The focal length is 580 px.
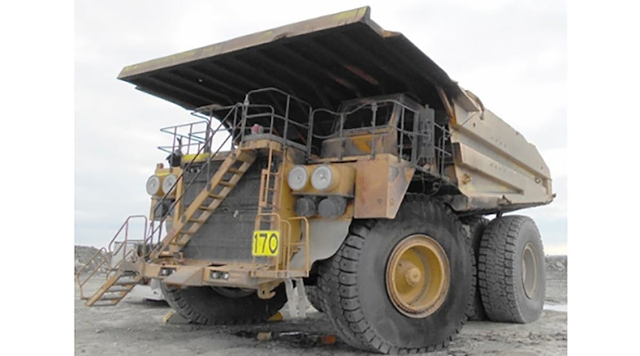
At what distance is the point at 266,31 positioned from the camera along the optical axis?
18.9 ft

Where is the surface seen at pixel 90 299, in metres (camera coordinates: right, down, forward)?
(-2.33, 1.23, 5.89)

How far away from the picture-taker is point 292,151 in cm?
600

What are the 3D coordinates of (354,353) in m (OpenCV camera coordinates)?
(0.33, 1.70, 5.64)

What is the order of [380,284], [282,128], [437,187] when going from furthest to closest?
[282,128], [437,187], [380,284]

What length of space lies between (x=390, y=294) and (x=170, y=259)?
2340 mm

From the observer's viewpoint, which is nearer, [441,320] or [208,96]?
[441,320]

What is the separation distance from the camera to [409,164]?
585 centimetres

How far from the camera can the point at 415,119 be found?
6.27 meters

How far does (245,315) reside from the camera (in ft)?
25.2

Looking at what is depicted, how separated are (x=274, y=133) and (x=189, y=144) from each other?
4.67 ft

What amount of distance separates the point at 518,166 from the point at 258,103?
427 cm

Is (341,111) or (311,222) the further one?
(341,111)

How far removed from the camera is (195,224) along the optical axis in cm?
621

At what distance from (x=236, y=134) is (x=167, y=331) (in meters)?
2.51

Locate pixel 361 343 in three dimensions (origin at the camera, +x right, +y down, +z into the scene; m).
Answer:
(0.39, 1.57, 5.50)

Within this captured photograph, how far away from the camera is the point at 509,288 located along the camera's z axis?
811 cm

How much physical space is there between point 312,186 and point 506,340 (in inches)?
122

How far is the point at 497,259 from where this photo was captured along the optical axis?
26.9 feet

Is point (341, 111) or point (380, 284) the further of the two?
point (341, 111)

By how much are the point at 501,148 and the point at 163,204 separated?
15.7 ft

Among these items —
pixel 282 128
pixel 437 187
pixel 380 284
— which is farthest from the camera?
pixel 282 128

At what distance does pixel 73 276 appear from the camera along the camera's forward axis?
4.27 meters
